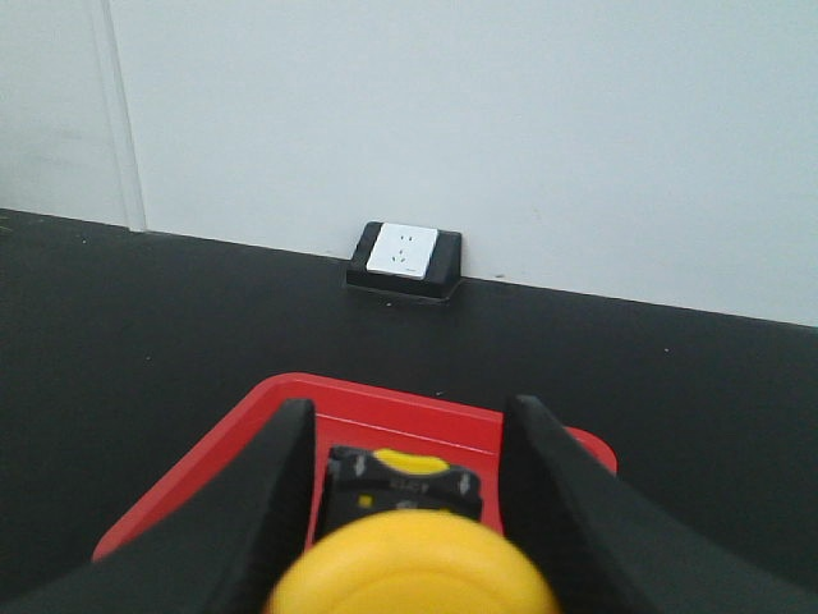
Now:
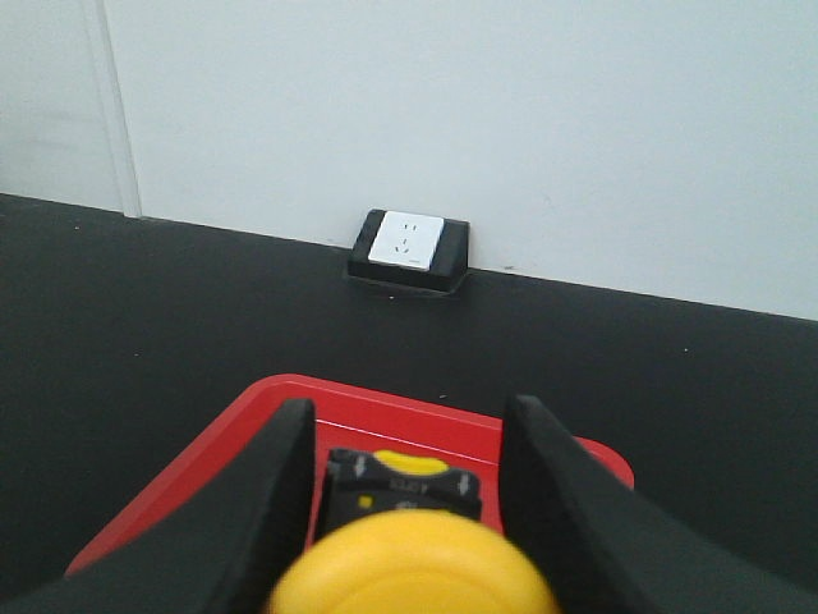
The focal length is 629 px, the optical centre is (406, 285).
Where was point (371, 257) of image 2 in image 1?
[369, 267]
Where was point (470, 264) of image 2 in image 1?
[463, 272]
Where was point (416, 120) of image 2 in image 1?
[410, 137]
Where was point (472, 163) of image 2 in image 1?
[464, 177]
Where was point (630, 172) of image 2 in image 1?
[612, 184]
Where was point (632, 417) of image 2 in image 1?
[615, 411]
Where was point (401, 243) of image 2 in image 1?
[398, 253]
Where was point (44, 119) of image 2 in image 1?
[52, 138]
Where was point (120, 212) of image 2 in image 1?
[125, 227]
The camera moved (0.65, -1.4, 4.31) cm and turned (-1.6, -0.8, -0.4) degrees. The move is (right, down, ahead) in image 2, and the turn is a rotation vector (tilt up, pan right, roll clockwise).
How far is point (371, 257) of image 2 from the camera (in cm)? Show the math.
In image 1: (369, 267)
Lens distortion: small
Without the rotation = (369, 267) rotated by (1.6, 0.8, 0.4) degrees = (378, 249)
Disparity in y = 249 - 257 = -8 px, too small to triangulate
Depth ≈ 85.0 cm
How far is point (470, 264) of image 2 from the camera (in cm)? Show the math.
In image 1: (463, 272)
Lens distortion: small
Without the rotation = (463, 272) rotated by (1.6, 0.8, 0.4) degrees = (472, 255)
Disparity in y = 255 - 264 = -9 px, too small to triangulate
Depth ≈ 90.0 cm
